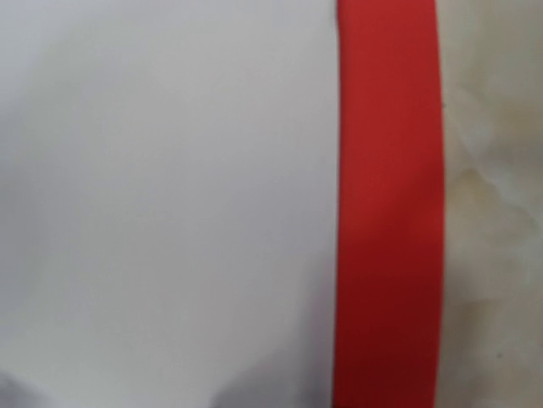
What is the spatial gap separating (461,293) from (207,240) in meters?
0.060

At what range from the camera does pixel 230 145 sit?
0.326ft

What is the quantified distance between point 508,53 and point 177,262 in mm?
95

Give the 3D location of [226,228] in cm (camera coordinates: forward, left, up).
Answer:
(9.9, 0.9, -0.5)

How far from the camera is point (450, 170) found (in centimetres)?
9.6

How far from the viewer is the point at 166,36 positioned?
10.2 centimetres

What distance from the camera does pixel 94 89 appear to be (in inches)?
4.09

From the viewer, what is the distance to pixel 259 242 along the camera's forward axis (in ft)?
0.321

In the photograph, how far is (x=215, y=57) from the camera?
0.331 ft

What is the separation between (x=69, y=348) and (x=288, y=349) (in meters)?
0.055

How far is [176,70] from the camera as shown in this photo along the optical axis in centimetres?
10.2

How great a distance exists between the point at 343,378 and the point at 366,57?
0.242 feet

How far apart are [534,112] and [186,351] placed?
102 millimetres

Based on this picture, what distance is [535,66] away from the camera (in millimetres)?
95

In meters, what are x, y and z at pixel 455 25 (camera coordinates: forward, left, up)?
(0.098, -0.046, 0.044)

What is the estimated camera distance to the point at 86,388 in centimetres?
10.0

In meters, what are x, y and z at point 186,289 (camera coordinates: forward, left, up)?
(0.099, 0.019, -0.020)

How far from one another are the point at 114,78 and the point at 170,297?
0.056 metres
